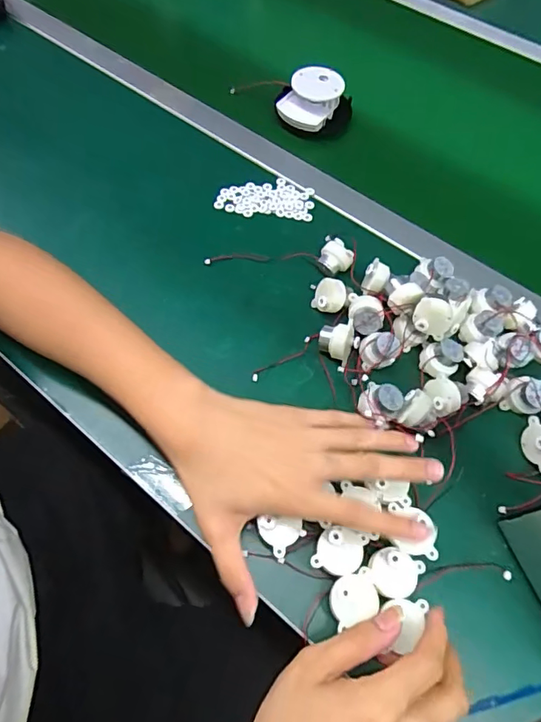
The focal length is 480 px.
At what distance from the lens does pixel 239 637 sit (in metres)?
0.49

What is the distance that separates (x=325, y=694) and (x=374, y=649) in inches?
1.61

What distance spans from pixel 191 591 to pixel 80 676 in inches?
4.92

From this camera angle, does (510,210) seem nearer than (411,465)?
No

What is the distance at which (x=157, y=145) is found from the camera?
0.56 meters

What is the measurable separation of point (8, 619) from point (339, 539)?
0.28 m

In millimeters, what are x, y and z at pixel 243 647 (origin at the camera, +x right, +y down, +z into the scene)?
(-28, 277, 491)

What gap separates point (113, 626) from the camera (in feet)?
1.60

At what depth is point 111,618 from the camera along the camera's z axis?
487 millimetres

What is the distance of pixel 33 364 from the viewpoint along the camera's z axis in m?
0.42

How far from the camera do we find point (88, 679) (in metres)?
0.47

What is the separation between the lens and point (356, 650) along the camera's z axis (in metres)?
0.32

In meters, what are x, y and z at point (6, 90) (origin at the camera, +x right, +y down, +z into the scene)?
(-0.339, -0.348, 0.577)

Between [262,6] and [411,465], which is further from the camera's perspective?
[262,6]

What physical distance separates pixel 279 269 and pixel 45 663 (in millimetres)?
440

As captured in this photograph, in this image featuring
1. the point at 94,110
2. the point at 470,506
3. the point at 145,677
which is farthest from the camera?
the point at 94,110

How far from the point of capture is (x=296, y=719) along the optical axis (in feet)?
0.98

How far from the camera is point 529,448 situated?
1.360ft

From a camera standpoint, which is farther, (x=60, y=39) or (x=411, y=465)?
(x=60, y=39)

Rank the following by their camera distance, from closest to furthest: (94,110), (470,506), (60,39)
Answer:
(470,506)
(94,110)
(60,39)

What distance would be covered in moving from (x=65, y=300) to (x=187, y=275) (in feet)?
0.45

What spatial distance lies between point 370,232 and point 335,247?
7.1cm

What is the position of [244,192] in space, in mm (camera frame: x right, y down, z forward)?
(-30, -192, 530)
